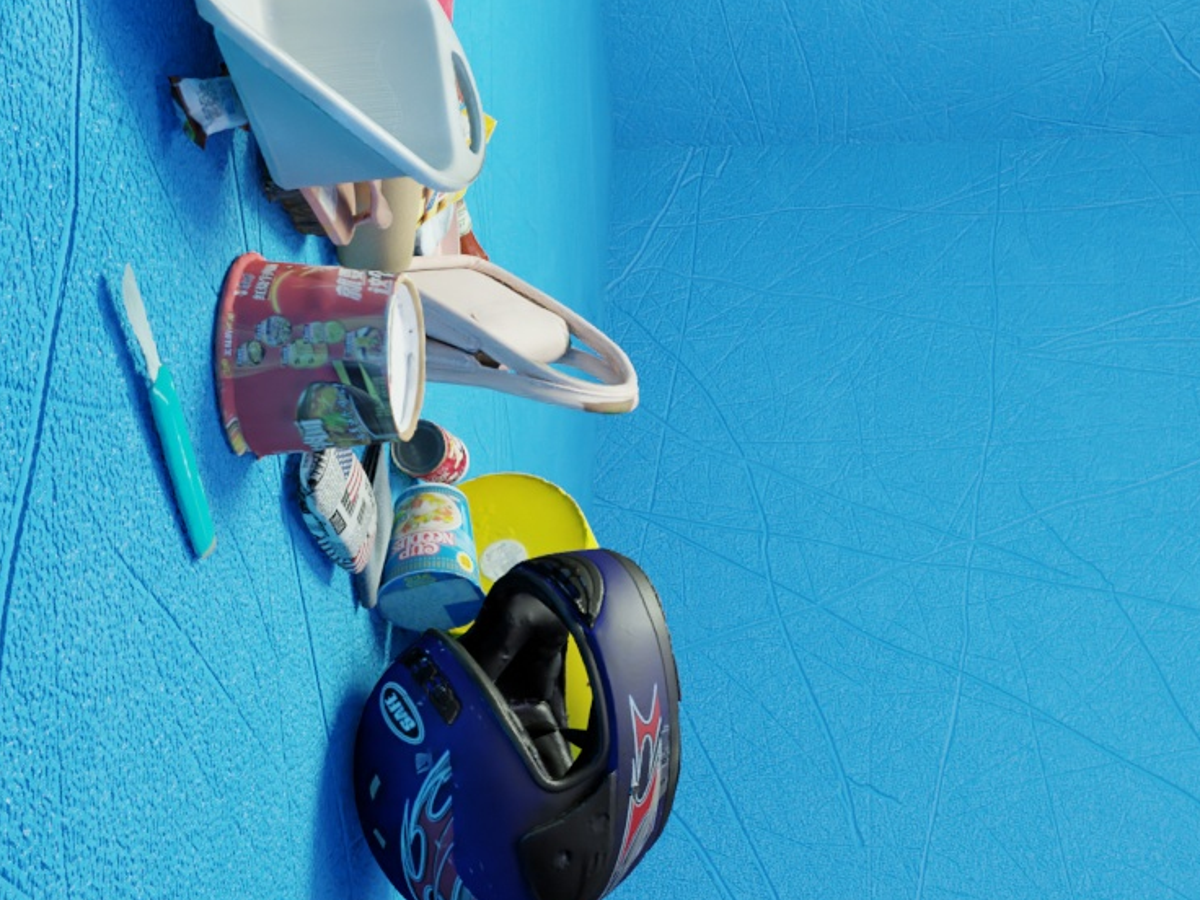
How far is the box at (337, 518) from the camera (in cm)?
112.4
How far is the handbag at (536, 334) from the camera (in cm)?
125.0
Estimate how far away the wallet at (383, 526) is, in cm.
127.6
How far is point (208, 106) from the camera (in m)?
0.86
